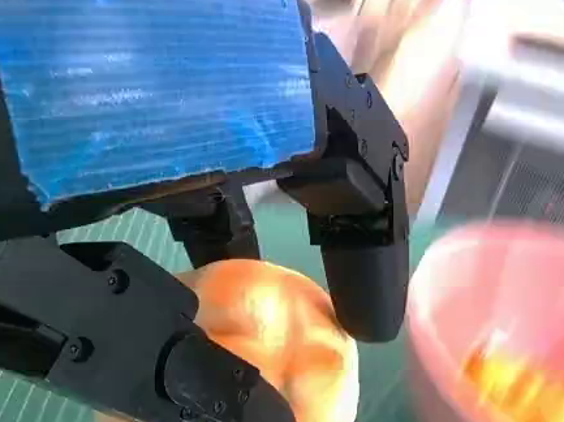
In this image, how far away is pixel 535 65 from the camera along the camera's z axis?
988mm

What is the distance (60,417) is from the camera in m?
0.270

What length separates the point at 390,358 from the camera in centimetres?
33.8

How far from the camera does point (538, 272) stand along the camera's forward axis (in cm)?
31.4

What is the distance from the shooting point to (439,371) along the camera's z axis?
21.1 cm

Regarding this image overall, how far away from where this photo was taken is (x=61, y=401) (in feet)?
0.913

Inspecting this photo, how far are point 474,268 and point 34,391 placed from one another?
0.864 ft

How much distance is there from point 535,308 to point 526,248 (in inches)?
1.70

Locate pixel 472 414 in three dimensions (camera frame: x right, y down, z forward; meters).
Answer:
(0.076, 0.082, 0.195)

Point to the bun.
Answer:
(318, 391)

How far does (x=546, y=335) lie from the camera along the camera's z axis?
0.322 meters

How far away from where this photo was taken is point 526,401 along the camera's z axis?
250 millimetres

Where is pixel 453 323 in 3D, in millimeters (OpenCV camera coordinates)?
(106, 70, 305)
